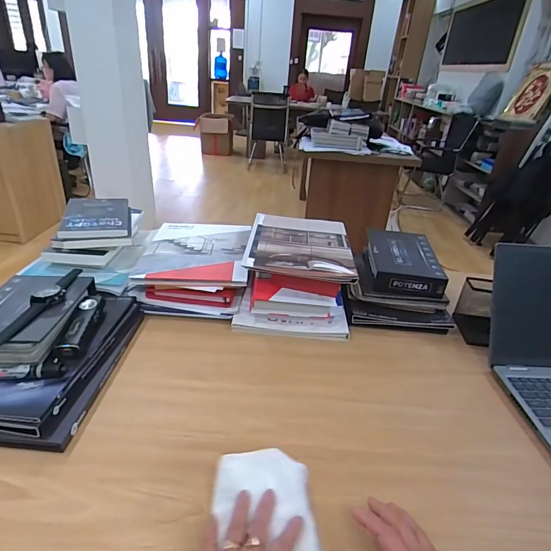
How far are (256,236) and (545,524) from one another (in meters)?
0.656

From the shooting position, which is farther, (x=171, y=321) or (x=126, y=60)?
(x=126, y=60)

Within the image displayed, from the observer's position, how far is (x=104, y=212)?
850 millimetres

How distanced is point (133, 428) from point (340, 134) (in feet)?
6.889

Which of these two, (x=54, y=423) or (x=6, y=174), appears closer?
(x=54, y=423)

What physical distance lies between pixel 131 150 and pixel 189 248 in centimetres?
150.8

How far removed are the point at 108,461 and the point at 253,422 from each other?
19.6cm

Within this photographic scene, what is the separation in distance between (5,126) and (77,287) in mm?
2123

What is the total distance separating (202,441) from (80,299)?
13.20 inches

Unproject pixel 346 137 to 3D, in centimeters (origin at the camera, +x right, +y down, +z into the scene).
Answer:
(42.3, -81.6, 222.2)

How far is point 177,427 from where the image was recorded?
531 mm

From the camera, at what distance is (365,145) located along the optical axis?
2.188m

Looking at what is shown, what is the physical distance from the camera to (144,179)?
91.08 inches

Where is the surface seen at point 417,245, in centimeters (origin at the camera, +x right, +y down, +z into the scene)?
(32.9, -7.0, 86.8)

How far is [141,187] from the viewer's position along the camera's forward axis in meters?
2.248

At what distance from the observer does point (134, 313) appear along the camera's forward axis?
0.702 m

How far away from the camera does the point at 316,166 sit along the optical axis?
2.392 meters

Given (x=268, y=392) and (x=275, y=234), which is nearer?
(x=268, y=392)

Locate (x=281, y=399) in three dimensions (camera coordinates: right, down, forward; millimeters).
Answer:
(9, 198, 601)

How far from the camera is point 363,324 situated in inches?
30.16

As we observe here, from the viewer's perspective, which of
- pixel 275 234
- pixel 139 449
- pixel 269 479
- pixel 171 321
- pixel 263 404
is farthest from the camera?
pixel 275 234

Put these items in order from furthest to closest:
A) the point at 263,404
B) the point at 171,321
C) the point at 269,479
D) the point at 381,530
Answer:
1. the point at 171,321
2. the point at 263,404
3. the point at 269,479
4. the point at 381,530

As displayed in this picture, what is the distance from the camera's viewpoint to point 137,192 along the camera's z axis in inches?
88.04
